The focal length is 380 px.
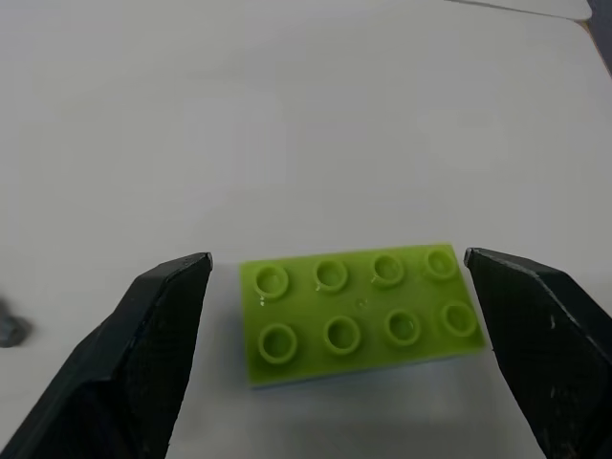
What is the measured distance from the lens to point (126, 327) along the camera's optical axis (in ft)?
0.206

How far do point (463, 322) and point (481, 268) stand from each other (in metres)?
0.018

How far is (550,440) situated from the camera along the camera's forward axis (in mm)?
66

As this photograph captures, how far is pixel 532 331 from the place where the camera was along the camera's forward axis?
0.073 m

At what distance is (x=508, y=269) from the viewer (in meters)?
0.082

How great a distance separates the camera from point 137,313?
2.58 inches

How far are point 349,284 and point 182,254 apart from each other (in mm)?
52

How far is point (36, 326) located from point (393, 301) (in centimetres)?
9.9

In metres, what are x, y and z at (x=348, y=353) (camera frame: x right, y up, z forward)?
(0.012, -0.030, 0.091)

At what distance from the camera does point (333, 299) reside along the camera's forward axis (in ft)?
0.323

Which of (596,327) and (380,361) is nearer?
(596,327)

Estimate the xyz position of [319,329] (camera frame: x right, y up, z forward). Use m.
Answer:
(0.005, -0.025, 0.094)

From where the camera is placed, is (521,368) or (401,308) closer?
(521,368)

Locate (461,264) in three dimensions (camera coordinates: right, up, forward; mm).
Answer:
(52, -11, 121)

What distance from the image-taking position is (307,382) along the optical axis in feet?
0.323

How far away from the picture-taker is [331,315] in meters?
0.096

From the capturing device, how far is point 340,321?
0.311 ft

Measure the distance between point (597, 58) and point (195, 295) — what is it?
0.787ft

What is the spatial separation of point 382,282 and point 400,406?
0.108 ft

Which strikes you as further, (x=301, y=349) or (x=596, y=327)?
(x=301, y=349)

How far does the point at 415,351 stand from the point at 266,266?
44 millimetres
